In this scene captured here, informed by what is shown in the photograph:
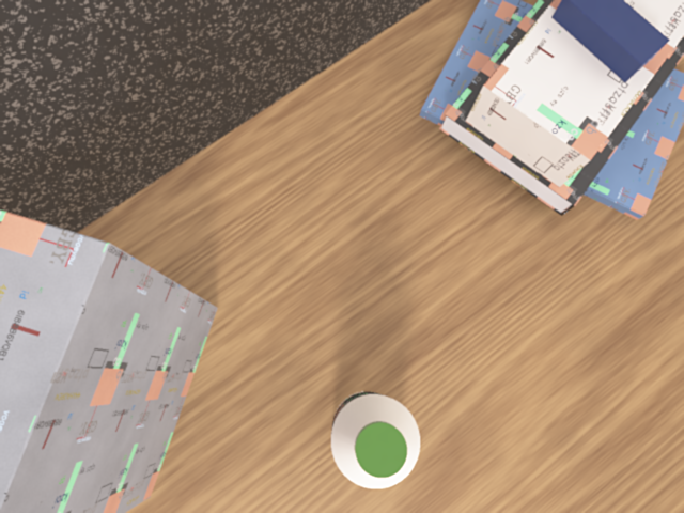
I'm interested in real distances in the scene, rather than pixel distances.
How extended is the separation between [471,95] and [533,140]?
81 mm

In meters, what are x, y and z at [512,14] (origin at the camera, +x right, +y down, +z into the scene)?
(0.170, -0.242, 0.537)

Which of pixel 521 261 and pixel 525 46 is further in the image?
pixel 521 261

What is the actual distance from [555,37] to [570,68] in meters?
0.03

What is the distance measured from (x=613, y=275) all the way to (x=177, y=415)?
0.41 meters

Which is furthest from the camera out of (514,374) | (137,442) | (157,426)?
(514,374)

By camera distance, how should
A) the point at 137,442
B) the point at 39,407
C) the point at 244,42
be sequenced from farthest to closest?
the point at 244,42
the point at 137,442
the point at 39,407

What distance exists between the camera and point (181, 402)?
1.488 feet

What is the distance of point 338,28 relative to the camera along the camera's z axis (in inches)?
43.81

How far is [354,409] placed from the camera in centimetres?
34.8

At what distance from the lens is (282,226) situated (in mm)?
499

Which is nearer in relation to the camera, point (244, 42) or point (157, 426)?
point (157, 426)

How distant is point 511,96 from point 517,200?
11.9cm

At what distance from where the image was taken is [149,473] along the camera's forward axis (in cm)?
42.3

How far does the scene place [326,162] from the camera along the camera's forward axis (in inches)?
20.23

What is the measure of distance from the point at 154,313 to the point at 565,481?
1.184ft

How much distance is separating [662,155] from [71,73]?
2.477 feet

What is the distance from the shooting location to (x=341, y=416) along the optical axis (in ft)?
1.16

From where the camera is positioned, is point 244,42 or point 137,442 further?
point 244,42

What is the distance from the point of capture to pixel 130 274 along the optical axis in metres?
0.28

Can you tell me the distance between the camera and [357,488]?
44.9 centimetres

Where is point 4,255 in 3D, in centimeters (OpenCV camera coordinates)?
(-15.8, 0.0, 25.1)

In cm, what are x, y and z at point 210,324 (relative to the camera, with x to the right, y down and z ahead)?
(-11.6, 6.0, 47.1)
